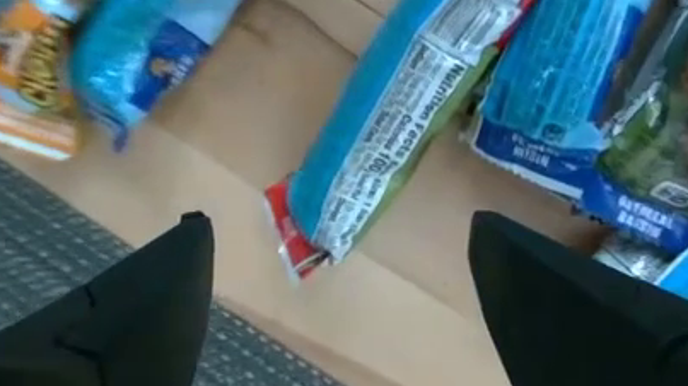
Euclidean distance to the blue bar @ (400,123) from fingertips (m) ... 0.051
